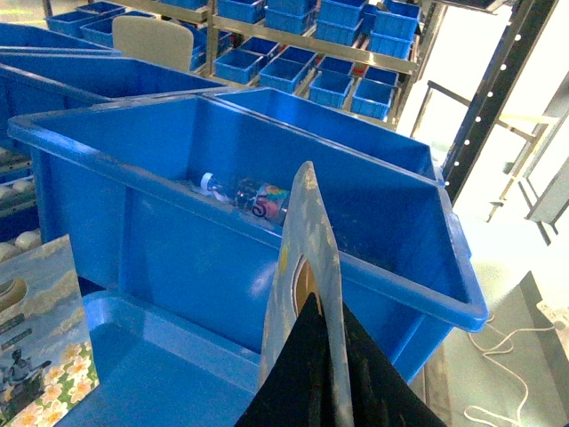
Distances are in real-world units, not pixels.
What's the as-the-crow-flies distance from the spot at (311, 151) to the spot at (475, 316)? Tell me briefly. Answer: Estimated: 409 mm.
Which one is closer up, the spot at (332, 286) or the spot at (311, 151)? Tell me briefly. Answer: The spot at (332, 286) is in front.
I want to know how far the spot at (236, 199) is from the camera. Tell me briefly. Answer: Somewhere near 596 mm.
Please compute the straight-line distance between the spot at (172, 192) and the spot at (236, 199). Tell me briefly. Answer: 291 mm
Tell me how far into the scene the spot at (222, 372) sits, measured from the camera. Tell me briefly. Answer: It's roughly 361 mm from the lens.
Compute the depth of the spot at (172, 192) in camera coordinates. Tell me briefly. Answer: About 305 mm.
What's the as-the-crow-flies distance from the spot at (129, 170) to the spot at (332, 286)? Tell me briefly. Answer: My estimate is 282 mm.
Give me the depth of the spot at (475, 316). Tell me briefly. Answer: That's 275 mm.
